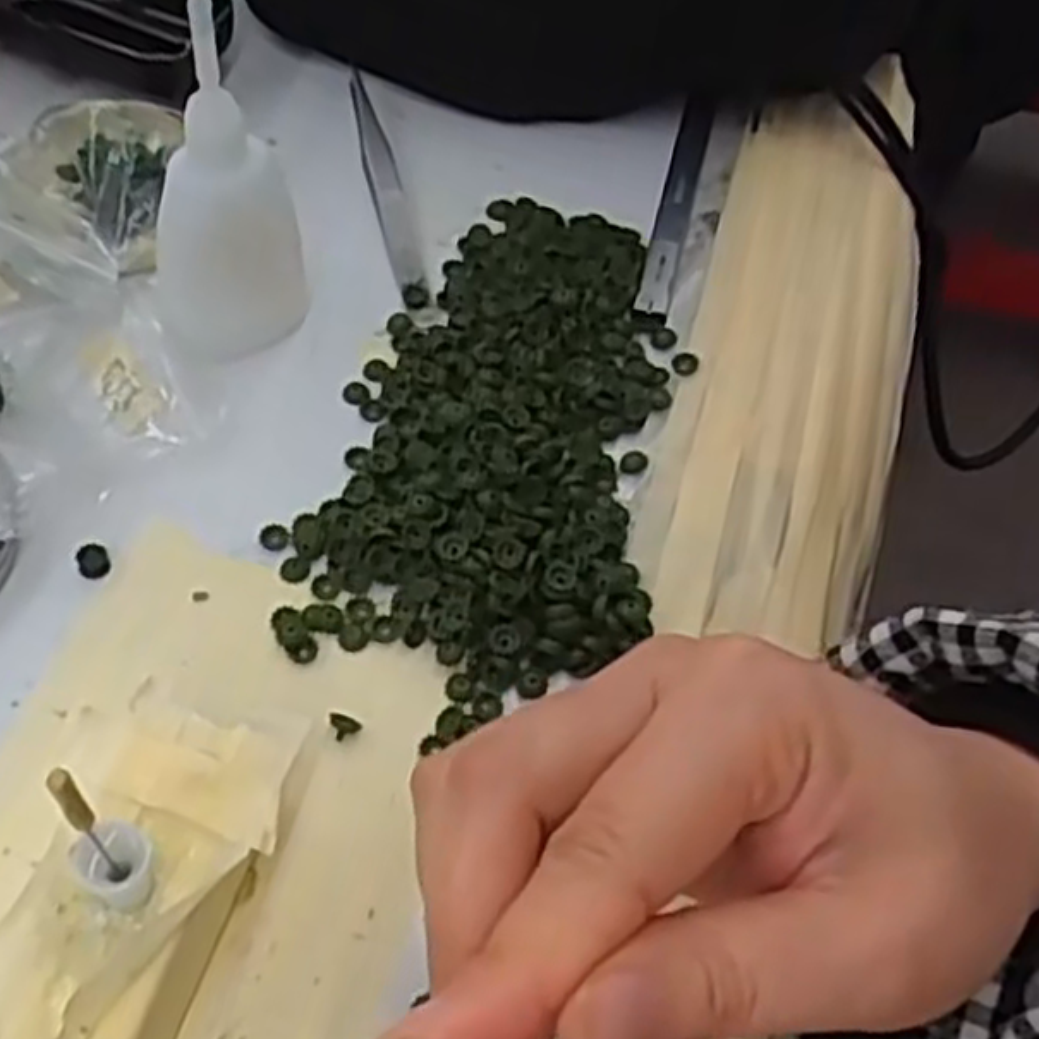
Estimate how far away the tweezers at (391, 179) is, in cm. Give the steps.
Edges: (353, 70), (421, 309)
Actual span parallel to the image plane ~ 8.7 cm
Apparent span = sqrt((421 - 353)**2 + (309 - 70)**2) = 248 px
Focal length ~ 1190 px
Distance from the camera = focal length * actual span / apparent span = 1190 * 8.7 / 248 = 41.7 cm
